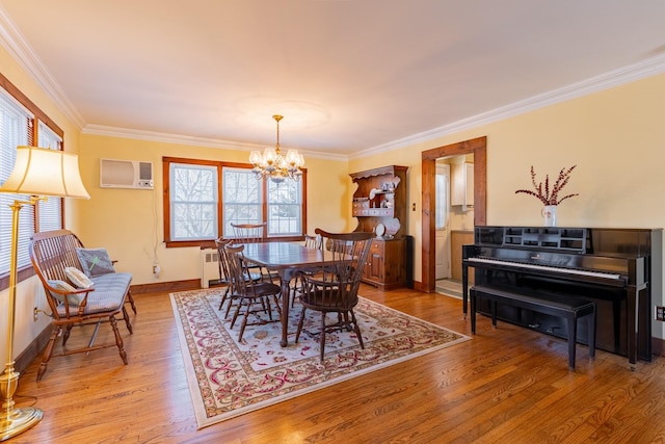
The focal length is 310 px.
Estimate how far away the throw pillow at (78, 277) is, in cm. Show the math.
Edges: (66, 267), (89, 288)
Real size ≈ 26.0 cm
Size in pixels = √((89 - 66)² + (288 - 267)²) = 31 px
Distance = focal length · real size / size in pixels = 310 · 26.0 / 31 = 260.0 cm
